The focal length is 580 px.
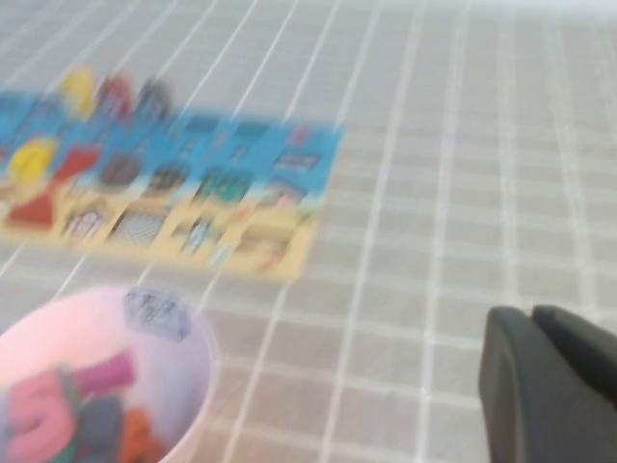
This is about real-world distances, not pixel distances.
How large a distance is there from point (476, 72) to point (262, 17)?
0.858 feet

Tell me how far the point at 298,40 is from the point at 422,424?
0.464 metres

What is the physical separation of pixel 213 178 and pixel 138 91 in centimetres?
16.8

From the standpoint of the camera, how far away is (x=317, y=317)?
368mm

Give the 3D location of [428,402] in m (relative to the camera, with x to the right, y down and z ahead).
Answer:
(0.071, 0.091, 0.324)

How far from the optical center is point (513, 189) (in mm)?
456

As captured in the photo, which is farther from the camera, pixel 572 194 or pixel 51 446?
pixel 572 194

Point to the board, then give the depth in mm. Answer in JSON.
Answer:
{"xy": [279, 193], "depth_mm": 449}

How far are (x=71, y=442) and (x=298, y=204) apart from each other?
0.233 metres

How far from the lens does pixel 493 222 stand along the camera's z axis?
430 millimetres

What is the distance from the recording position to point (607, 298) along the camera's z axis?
377mm

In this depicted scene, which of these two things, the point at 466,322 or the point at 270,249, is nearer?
the point at 466,322

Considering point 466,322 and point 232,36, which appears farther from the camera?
point 232,36

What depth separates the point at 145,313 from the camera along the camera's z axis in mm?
328

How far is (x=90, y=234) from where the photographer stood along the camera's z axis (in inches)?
16.36

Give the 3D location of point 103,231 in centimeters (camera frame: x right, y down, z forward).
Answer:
(-14.1, -0.5, 41.8)

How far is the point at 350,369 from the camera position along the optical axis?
34.0cm

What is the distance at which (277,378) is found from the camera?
33.7 cm
